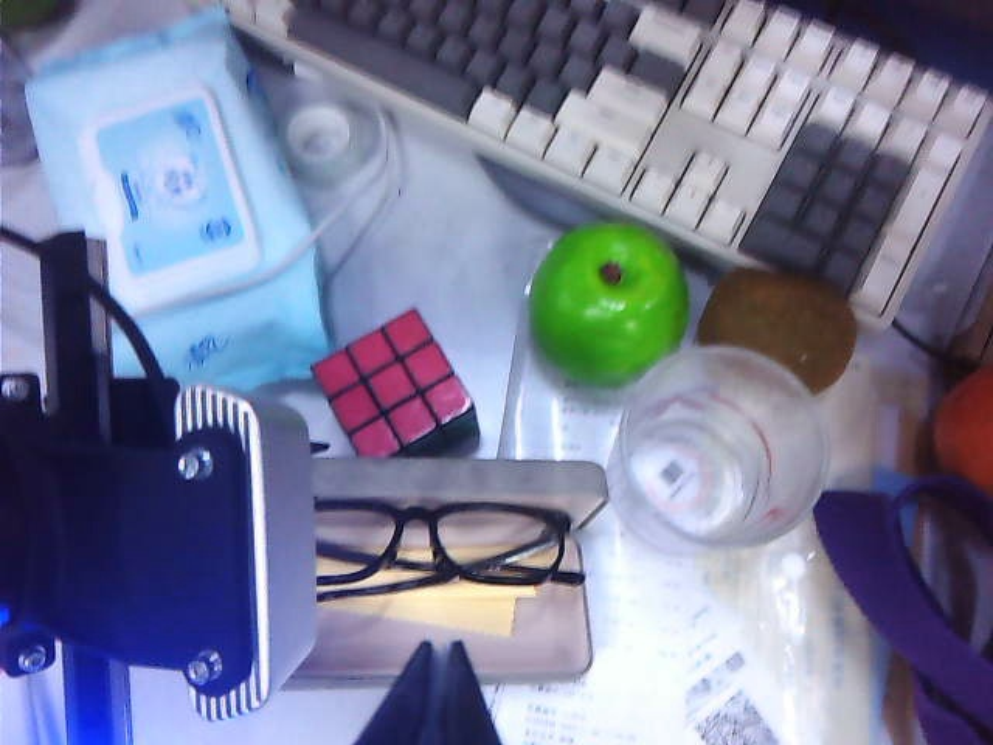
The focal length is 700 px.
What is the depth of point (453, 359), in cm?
38.7
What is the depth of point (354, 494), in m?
0.271
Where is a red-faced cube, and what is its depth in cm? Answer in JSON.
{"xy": [396, 381], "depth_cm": 32.4}
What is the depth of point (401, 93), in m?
0.395
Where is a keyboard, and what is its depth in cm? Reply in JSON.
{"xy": [652, 93], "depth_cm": 37.6}
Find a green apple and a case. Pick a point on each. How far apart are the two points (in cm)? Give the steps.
Green apple: pixel (608, 303), depth ≈ 31.9 cm
Case: pixel (543, 640), depth ≈ 34.0 cm
Offset across the image ≈ 16.2 cm
Depth offset = 34.0 - 31.9 = 2.1 cm
Total distance = sqrt(offset across the image^2 + depth offset^2) = sqrt(16.2^2 + 2.1^2) = 16.3 cm
